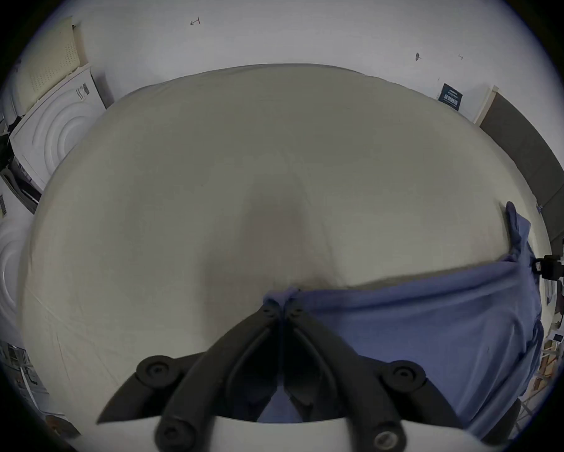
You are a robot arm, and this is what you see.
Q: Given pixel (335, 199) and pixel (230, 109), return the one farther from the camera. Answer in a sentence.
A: Depth comparison of pixel (335, 199) and pixel (230, 109): the farther is pixel (230, 109).
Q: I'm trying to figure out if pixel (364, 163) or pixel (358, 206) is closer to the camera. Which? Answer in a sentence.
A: Comparing pixel (364, 163) with pixel (358, 206), the nearer to the camera is pixel (358, 206).
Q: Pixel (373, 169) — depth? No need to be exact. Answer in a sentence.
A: The scene depth at pixel (373, 169) is 18 centimeters.
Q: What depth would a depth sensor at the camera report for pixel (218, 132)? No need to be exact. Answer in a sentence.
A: By my estimate, pixel (218, 132) is 22 centimeters from the camera.
